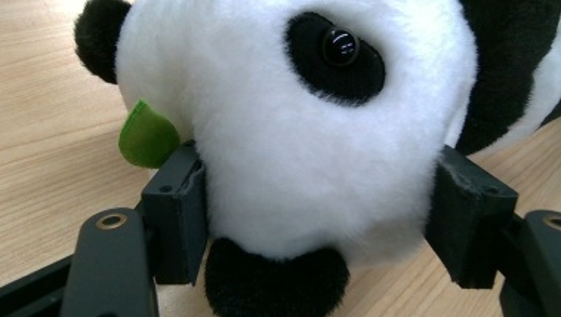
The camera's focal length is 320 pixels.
Find which of the spot at (x=8, y=65) and the spot at (x=281, y=79) lies farther from the camera.
[A] the spot at (x=281, y=79)
[B] the spot at (x=8, y=65)
B
Checking: how far is the spot at (x=250, y=144) from my camera right now?
[A] 1.6 centimetres
[B] 15.8 centimetres
[C] 3.4 centimetres
[D] 7.4 centimetres
D
Would you say the spot at (x=431, y=163) lies more than 6 centimetres from where the camera is?
[A] Yes
[B] No
A
Is the spot at (x=45, y=190) further back in the scene than the spot at (x=499, y=248)?
[A] Yes
[B] No
A
How far is the spot at (x=387, y=76) from me, looking through this camera?
[A] 14.1 centimetres
[B] 26.1 centimetres
[C] 7.6 centimetres
[D] 4.1 centimetres
C
Tell me the distance between the spot at (x=8, y=65) and the spot at (x=281, y=79).
[A] 17.2 centimetres
[B] 37.0 centimetres
A
